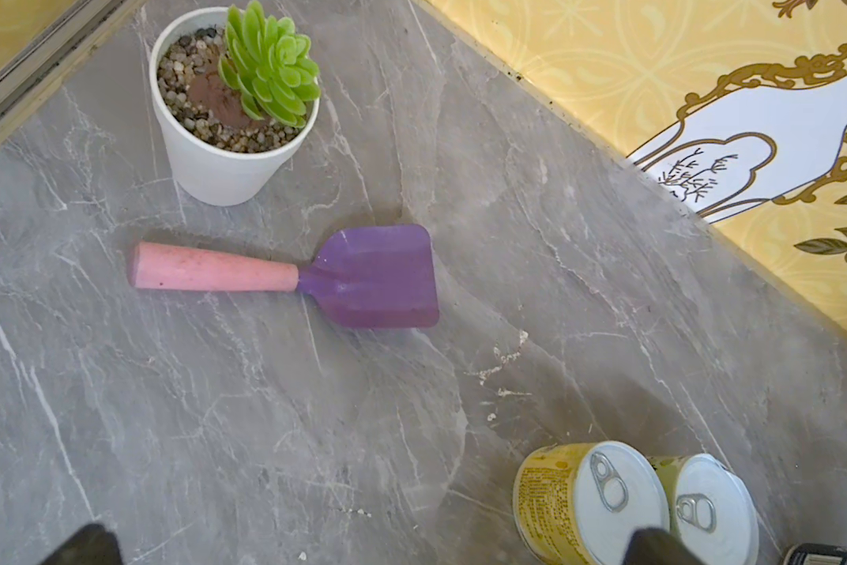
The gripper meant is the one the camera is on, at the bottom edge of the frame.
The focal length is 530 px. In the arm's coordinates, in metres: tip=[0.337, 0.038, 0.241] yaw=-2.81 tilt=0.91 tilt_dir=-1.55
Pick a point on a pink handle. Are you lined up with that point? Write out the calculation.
Pink handle: at (167, 265)
Where the gripper would land, going straight down: (210, 508)
Gap right in the image ≈ -0.040 m
Gap up in the image ≈ 0.121 m
Image right, in the arm's axes = (cos(yaw), sin(yaw)) = (cos(-2.81), sin(-2.81)) = (-0.946, -0.326)
Image up, in the arm's axes = (-sin(yaw), cos(yaw)) = (0.326, -0.946)
Move = gap right × image right + gap up × image up = -0.040 × (-0.946, -0.326) + 0.121 × (0.326, -0.946) = (0.077, -0.101) m
Goal = tip + move = (0.337, 0.038) + (0.077, -0.101) = (0.414, -0.063) m
Distance to move = √(0.077² + (-0.101)²) = 0.127 m
Lined up (within 0.02 m)? 0.127 ≥ 0.02, so no
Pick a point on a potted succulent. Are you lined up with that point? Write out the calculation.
Potted succulent: at (235, 71)
Where the gripper would land, going straight down: (210, 508)
Gap right in the image ≈ -0.019 m (as if seen from straight overhead; perspective puts the point's pixel right of the landing spot)
Gap up in the image ≈ 0.197 m
Image right, in the arm's axes = (cos(yaw), sin(yaw)) = (cos(-2.81), sin(-2.81)) = (-0.946, -0.326)
Image up, in the arm's axes = (-sin(yaw), cos(yaw)) = (0.326, -0.946)
Move = gap right × image right + gap up × image up = -0.019 × (-0.946, -0.326) + 0.197 × (0.326, -0.946) = (0.082, -0.180) m
Goal = tip + move = (0.337, 0.038) + (0.082, -0.180) = (0.419, -0.142) m
Distance to move = √(0.082² + (-0.180)²) = 0.198 m
Lined up (within 0.02 m)? 0.198 ≥ 0.02, so no
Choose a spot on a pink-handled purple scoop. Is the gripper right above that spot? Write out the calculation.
Pink-handled purple scoop: at (367, 279)
Where the gripper would land, going straight down: (210, 508)
Gap right in the image ≈ 0.091 m
Gap up in the image ≈ 0.136 m
Image right, in the arm's axes = (cos(yaw), sin(yaw)) = (cos(-2.81), sin(-2.81)) = (-0.946, -0.326)
Image up, in the arm's axes = (-sin(yaw), cos(yaw)) = (0.326, -0.946)
Move = gap right × image right + gap up × image up = 0.091 × (-0.946, -0.326) + 0.136 × (0.326, -0.946) = (-0.042, -0.158) m
Goal = tip + move = (0.337, 0.038) + (-0.042, -0.158) = (0.295, -0.120) m
Distance to move = √((-0.042)² + (-0.158)²) = 0.163 m
Lined up (within 0.02 m)? 0.163 ≥ 0.02, so no
